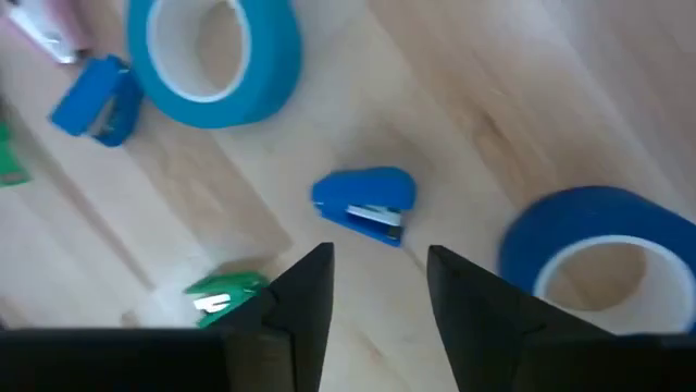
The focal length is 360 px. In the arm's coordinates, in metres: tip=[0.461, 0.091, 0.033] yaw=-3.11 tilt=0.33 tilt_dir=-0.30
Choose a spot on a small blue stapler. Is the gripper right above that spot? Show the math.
Small blue stapler: pixel (365, 204)
Where the gripper would land: (400, 226)
Error right in the picture ≈ -0.013 m
Error up in the picture ≈ 0.009 m
Picture right, in the arm's axes = (cos(yaw), sin(yaw)) = (cos(-3.11), sin(-3.11)) = (-1.000, -0.032)
Picture up, in the arm's axes = (-sin(yaw), cos(yaw)) = (0.032, -1.000)
Move = error right × picture right + error up × picture up = -0.013 × (-1.000, -0.032) + 0.009 × (0.032, -1.000) = (0.013, -0.009) m
Goal = tip + move = (0.461, 0.091) + (0.013, -0.009) = (0.474, 0.082) m
Distance to move = √(0.013² + (-0.009)²) = 0.016 m
Lined up (within 0.02 m)? 0.016 < 0.02, so yes
